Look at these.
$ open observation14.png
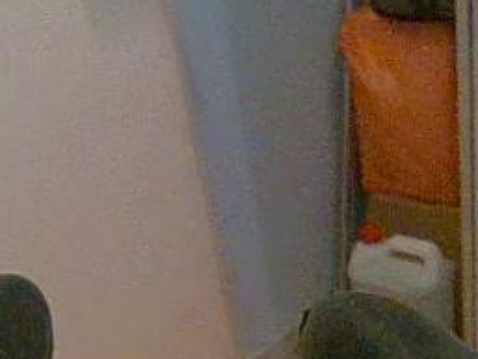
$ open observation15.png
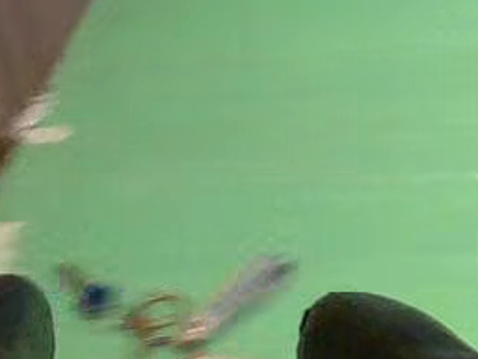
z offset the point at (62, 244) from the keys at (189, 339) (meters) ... 0.065
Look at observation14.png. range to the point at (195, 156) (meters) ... 1.119
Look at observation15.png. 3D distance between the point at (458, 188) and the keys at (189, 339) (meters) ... 0.172
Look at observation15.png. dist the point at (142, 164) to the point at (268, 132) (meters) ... 0.080
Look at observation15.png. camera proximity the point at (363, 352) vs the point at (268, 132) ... point at (363, 352)
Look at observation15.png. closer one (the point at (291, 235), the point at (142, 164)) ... point at (291, 235)
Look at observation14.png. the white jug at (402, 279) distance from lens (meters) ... 1.263
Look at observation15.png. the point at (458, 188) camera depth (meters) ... 0.423
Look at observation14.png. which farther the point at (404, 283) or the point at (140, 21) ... point at (404, 283)
